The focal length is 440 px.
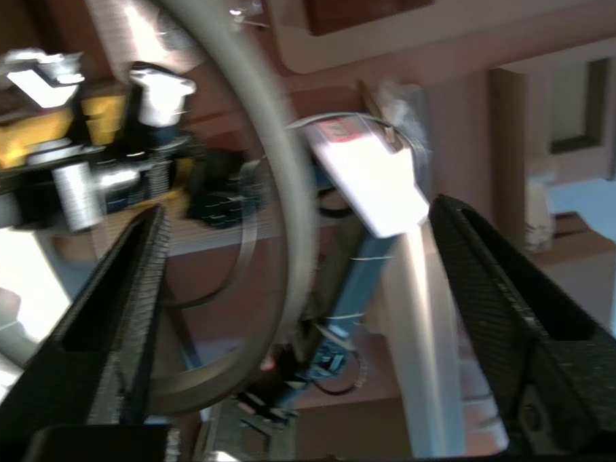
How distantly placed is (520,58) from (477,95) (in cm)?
12.1

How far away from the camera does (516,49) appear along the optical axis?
3.629 ft

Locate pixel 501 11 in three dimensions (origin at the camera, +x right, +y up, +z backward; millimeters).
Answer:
(445, 509, -1070)

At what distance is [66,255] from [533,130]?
3.624ft

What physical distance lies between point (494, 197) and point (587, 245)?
9.54 inches

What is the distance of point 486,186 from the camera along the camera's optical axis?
1248 millimetres

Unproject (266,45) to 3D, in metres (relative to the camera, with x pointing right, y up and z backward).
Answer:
(-0.106, 0.456, -1.073)

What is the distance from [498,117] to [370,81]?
32.7 centimetres

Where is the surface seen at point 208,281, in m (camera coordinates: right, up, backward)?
(-0.304, -0.153, -1.308)

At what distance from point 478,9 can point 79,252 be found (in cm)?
108.5

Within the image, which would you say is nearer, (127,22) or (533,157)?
(127,22)

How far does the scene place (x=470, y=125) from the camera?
1.18m

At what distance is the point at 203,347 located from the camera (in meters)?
1.40

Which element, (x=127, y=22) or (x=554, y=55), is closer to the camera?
(x=127, y=22)

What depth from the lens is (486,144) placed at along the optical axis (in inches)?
47.17

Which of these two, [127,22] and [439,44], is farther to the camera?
[439,44]

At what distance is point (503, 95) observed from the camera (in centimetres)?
109.7

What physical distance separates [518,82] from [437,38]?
0.21 metres

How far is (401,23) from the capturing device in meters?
1.07

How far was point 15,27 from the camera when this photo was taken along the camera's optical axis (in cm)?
97.8

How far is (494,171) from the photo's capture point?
1194 mm
